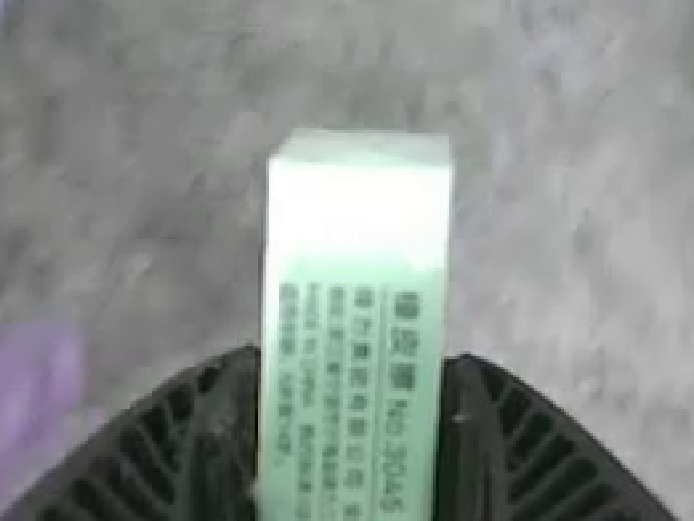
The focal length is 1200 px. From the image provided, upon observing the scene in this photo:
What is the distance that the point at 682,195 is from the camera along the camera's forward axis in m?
0.228

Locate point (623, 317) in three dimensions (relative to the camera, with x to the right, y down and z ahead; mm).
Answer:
(55, 11, 234)

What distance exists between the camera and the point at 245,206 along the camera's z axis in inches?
9.19

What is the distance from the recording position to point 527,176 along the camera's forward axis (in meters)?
0.229

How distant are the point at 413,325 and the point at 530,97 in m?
0.118

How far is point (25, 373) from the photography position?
9.58 inches

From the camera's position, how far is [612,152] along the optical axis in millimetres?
227

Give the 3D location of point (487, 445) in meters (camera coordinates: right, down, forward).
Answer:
(0.014, 0.018, 0.116)

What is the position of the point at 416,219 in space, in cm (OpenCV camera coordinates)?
(0.7, -0.4, 11.5)

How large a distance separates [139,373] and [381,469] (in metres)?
0.129

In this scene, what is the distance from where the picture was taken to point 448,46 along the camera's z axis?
22.4 cm

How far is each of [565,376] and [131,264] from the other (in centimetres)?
8.8

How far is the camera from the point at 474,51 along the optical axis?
22.4 centimetres

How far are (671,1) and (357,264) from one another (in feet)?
0.424

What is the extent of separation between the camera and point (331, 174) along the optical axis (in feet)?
0.375

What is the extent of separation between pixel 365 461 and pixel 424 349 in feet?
0.042

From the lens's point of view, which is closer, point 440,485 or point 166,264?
point 440,485

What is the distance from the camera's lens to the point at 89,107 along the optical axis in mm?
231

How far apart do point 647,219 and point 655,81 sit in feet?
0.088
